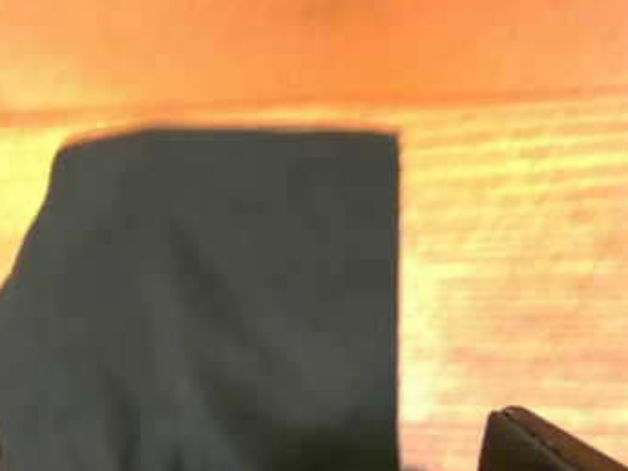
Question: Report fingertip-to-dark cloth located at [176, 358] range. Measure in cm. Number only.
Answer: 15

